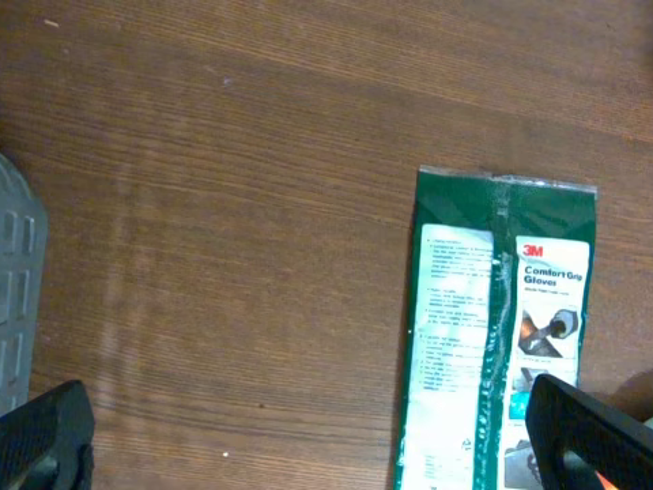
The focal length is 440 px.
What depth would a depth sensor at the camera report for point 42,415?
A: 164 mm
B: 52 mm
C: 76 mm
D: 112 mm
-> C: 76 mm
What depth would a depth sensor at the camera report for point 332,308?
A: 457 mm
B: 322 mm
-> B: 322 mm
What depth would a depth sensor at the camera report for point 257,455?
A: 310 mm
B: 149 mm
-> A: 310 mm
What depth would a depth sensor at the camera report for point 80,374?
A: 298 mm
B: 478 mm
-> A: 298 mm
What depth would a depth sensor at the camera report for point 487,319?
A: 200 mm
B: 321 mm
-> B: 321 mm
What depth would a depth sensor at the camera report for point 162,302?
A: 307 mm
B: 612 mm
-> A: 307 mm
Please tell me the depth of point 493,33 as seen from the camera.
A: 754 mm
B: 1629 mm
C: 349 mm
D: 161 mm
-> C: 349 mm
